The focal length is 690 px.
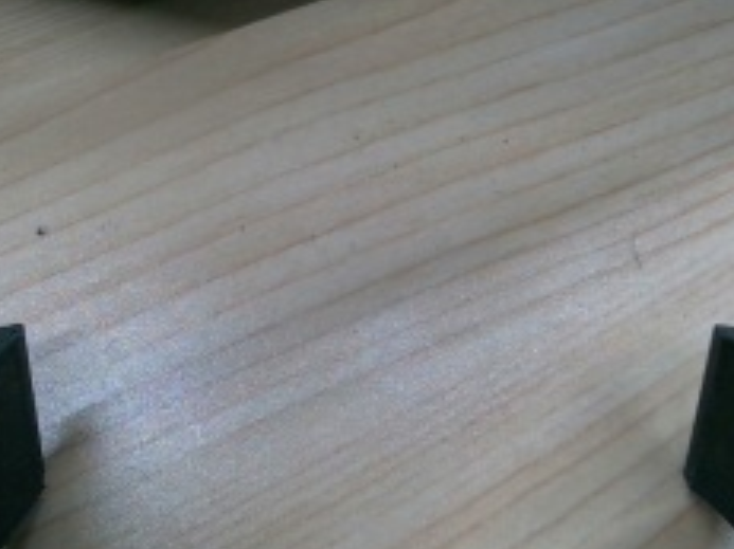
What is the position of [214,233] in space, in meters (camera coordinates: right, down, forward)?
(-0.028, -0.007, 0.124)

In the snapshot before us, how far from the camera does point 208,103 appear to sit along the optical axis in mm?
138

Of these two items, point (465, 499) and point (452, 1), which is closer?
point (465, 499)

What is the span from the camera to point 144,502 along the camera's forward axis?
9.7 cm

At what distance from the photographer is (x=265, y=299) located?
11.9cm

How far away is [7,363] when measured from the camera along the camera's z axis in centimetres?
7.7

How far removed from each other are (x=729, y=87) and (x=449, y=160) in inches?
2.46

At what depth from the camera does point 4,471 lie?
7.3 cm

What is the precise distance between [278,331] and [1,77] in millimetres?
80

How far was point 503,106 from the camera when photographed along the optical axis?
0.145 meters

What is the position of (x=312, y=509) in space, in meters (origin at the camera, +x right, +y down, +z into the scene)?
(-0.008, 0.036, 0.102)

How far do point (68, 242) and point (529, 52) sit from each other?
0.334 ft

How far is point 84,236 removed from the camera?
0.120m

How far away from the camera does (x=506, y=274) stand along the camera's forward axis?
0.416ft

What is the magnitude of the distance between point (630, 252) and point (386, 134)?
0.051 m

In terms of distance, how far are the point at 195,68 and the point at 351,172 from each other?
0.134 ft

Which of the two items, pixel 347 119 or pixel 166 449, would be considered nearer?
pixel 166 449

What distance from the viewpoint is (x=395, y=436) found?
0.363 feet

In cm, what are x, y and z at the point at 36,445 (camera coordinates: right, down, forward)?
(-4.3, 2.2, 8.4)

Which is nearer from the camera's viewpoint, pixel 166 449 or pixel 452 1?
pixel 166 449
